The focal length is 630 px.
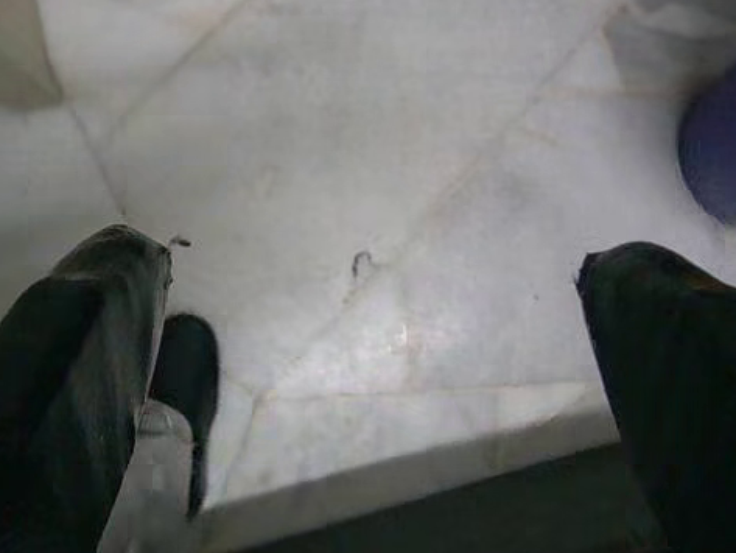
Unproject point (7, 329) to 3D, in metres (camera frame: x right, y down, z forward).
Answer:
(-0.039, 0.006, 0.065)

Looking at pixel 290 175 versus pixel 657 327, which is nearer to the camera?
pixel 657 327

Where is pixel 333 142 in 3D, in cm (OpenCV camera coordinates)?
(-3.6, -13.9, 64.6)

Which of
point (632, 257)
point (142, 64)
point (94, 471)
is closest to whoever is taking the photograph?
point (94, 471)

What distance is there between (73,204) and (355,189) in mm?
284

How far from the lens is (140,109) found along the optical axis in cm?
61.1

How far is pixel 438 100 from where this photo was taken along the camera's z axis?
0.662m

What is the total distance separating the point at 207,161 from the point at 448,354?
0.319 m

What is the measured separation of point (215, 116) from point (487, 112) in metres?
0.288

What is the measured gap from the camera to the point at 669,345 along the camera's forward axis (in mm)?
80

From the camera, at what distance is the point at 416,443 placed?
663mm

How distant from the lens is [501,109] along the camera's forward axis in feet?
2.217

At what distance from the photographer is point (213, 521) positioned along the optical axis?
63.4cm

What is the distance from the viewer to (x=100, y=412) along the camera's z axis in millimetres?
71

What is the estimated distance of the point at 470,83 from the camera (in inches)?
26.30

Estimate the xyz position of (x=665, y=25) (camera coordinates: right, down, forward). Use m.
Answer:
(0.335, -0.284, 0.713)

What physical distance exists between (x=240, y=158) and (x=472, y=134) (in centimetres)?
24.6

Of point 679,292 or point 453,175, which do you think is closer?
point 679,292

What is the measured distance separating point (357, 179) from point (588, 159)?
261mm

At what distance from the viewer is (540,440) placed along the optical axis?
686mm

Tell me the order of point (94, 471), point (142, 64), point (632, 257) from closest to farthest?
point (94, 471)
point (632, 257)
point (142, 64)

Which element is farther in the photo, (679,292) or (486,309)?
(486,309)

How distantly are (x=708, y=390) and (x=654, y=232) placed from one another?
706mm
